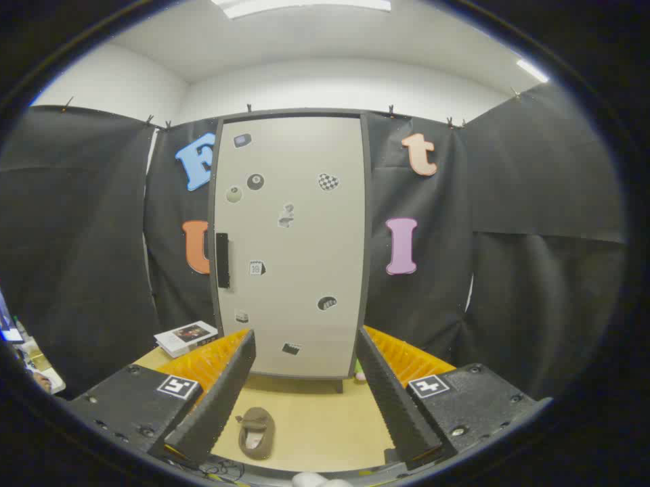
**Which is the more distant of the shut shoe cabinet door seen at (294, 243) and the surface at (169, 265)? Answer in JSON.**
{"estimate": "surface at (169, 265)"}

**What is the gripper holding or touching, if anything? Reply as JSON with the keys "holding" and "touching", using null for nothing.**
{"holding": null, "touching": null}

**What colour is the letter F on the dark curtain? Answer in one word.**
Blue

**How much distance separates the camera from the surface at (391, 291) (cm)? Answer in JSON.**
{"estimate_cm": 104.7}

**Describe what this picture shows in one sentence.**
A fisheye view from a gripper shows a pale cabinet with stickers on its door, standing on a light wooden surface in front of black curtains decorated with colourful letters, with a book and a small shoe nearby.

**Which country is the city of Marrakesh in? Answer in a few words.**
Morocco

